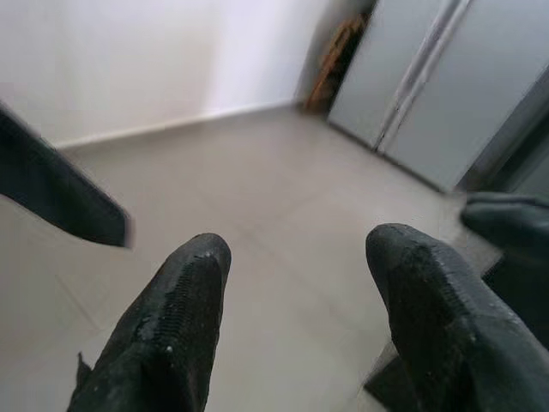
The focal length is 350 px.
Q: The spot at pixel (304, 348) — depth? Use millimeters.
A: 917
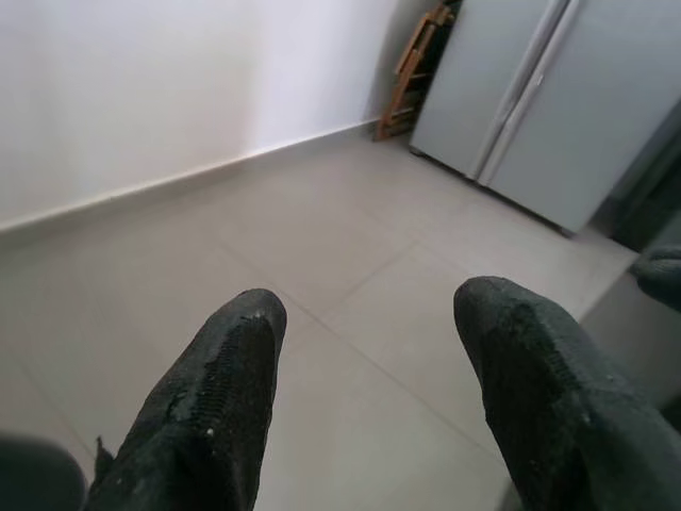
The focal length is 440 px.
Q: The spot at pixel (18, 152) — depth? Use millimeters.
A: 912
